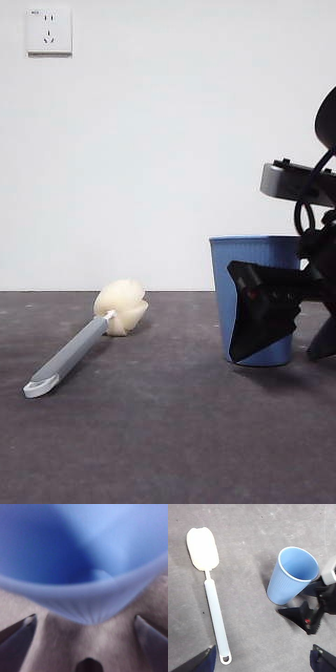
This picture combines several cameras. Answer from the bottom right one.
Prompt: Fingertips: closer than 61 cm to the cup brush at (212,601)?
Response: yes

